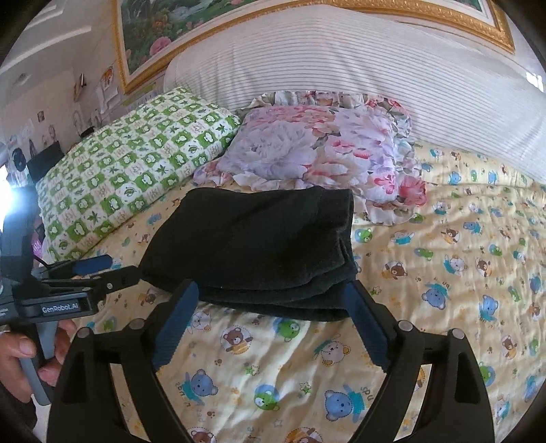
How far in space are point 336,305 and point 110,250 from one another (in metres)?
0.39

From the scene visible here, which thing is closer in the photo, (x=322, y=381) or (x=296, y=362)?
(x=322, y=381)

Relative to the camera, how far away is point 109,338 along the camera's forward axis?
2.18 inches

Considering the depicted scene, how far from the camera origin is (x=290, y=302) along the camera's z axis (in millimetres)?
172

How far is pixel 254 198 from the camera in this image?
234 millimetres

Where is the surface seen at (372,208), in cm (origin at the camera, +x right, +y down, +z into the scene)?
(15.5, -2.5, 29.5)

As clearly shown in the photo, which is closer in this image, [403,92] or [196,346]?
[196,346]

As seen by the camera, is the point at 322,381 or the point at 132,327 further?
the point at 322,381

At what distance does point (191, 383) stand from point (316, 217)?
0.648 ft

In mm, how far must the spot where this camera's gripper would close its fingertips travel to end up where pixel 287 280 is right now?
41

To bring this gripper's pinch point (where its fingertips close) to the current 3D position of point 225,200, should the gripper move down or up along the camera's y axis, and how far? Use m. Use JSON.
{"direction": "up", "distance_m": 0.065}

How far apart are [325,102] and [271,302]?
0.45 metres

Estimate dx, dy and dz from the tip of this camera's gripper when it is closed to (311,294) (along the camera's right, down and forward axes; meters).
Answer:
(0.032, 0.022, 0.036)

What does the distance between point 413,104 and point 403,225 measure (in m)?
0.32

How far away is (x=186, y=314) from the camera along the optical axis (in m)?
0.09

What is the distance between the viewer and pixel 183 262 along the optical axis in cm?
20.2

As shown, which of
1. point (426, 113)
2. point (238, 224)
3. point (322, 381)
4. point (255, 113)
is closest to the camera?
point (322, 381)

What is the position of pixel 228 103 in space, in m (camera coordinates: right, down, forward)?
(-0.129, -0.361, 0.544)

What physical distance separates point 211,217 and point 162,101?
1.648 ft

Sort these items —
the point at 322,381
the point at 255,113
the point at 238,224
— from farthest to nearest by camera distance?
1. the point at 255,113
2. the point at 238,224
3. the point at 322,381

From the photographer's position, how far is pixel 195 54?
487mm

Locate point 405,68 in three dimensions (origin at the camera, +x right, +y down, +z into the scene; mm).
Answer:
(299, -349, 296)

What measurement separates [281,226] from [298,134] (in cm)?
24.4

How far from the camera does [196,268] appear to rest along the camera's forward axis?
19.5 centimetres

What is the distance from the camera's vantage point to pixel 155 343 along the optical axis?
6.1 cm

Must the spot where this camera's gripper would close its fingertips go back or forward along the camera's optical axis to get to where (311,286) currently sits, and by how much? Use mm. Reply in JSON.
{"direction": "forward", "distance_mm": 36}

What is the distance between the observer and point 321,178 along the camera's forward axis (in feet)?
1.12
